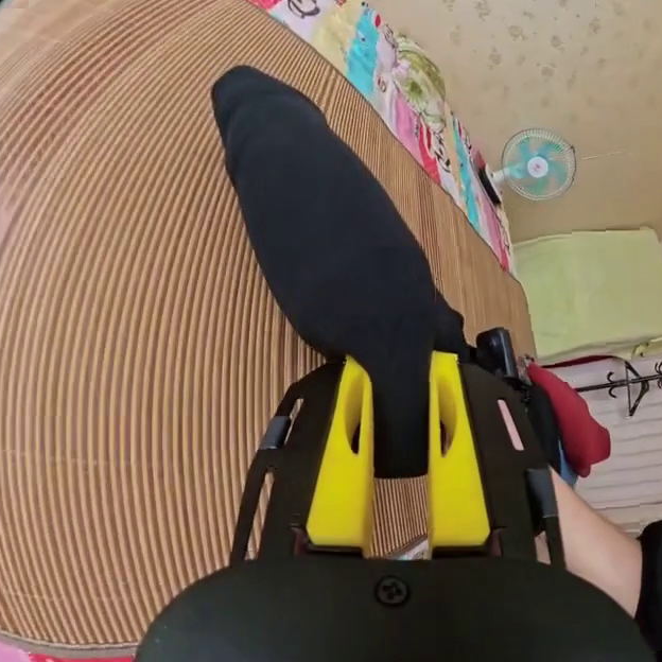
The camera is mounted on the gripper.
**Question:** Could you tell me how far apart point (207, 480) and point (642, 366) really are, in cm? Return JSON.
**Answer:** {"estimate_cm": 259.1}

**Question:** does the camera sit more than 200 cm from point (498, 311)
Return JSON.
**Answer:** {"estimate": false}

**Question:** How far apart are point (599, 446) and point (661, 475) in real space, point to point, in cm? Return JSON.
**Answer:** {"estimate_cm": 185.4}

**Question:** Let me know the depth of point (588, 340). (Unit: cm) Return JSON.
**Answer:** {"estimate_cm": 148.7}

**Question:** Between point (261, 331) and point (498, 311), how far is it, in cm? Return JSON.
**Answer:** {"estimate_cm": 83.4}

